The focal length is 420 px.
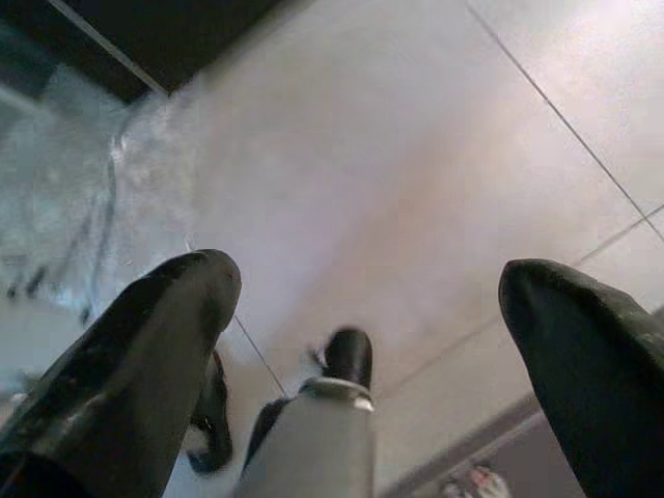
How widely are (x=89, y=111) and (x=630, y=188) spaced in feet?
2.818

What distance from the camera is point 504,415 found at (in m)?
0.603

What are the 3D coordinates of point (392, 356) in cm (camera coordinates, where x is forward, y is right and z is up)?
(63.0, 8.8, -16.6)

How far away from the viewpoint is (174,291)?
73 millimetres

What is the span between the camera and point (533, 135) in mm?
623

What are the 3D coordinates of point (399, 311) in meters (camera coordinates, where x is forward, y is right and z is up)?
(0.631, 0.099, -0.100)

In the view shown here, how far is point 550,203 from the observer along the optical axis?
61.0cm

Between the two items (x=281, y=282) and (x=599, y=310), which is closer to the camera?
(x=599, y=310)

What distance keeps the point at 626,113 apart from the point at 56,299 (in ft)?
3.090

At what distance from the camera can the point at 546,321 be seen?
8.4 centimetres

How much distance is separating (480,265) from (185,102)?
1.764 ft

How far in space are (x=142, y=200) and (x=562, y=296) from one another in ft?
2.309

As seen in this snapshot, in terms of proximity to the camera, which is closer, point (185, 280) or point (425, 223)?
point (185, 280)

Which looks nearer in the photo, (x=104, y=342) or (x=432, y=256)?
(x=104, y=342)

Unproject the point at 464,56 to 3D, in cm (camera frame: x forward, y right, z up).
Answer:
(65.2, 20.3, 29.3)

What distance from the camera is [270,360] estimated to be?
2.152 ft

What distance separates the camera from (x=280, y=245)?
659 mm

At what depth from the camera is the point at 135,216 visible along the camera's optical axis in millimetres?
681

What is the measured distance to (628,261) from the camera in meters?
0.593

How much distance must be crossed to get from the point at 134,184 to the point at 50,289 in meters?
0.230

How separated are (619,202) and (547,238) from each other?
0.371ft
